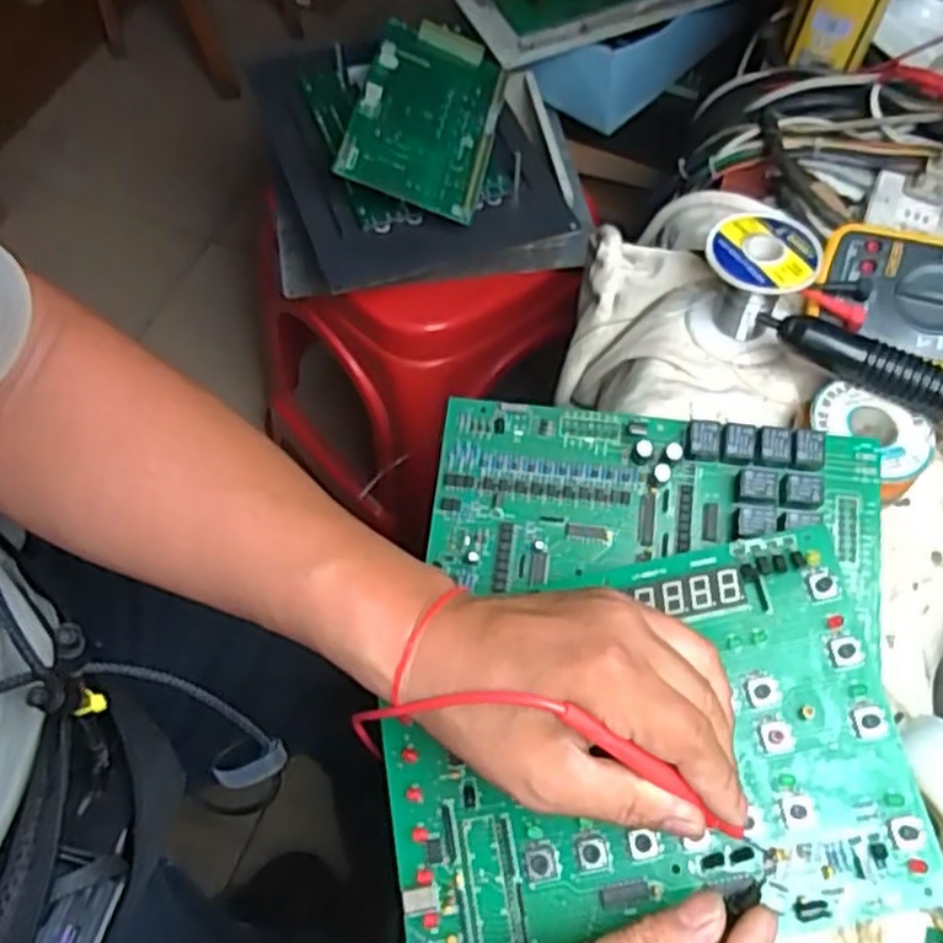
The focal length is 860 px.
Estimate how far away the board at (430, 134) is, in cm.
74.9
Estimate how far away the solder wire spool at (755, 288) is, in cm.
51.5
